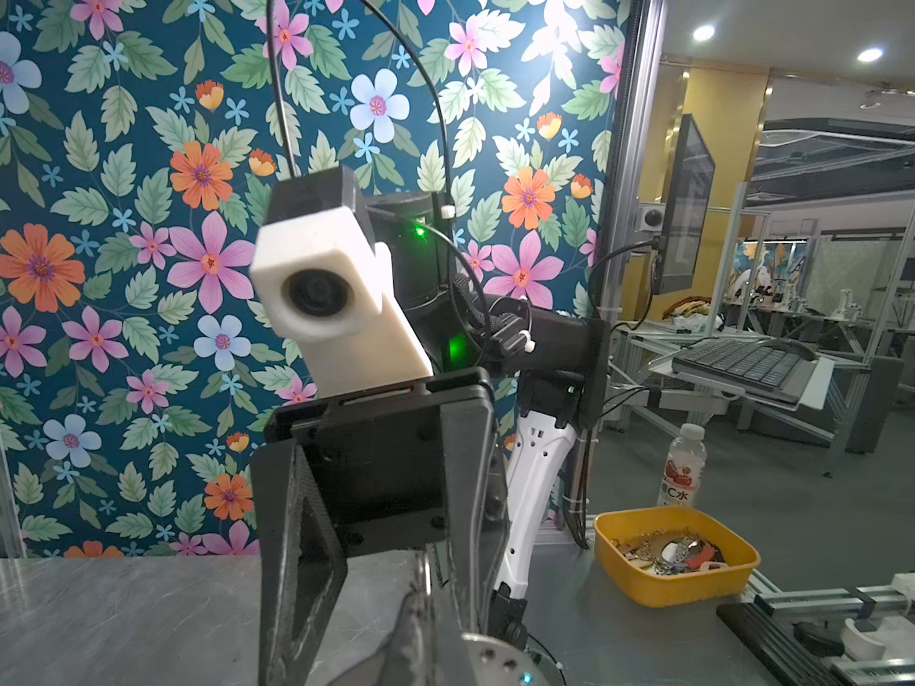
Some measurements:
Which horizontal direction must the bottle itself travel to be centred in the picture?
left

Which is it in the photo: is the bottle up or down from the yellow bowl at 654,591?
up

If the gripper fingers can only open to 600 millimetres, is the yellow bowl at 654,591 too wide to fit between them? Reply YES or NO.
NO

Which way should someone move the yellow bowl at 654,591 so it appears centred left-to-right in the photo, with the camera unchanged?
left

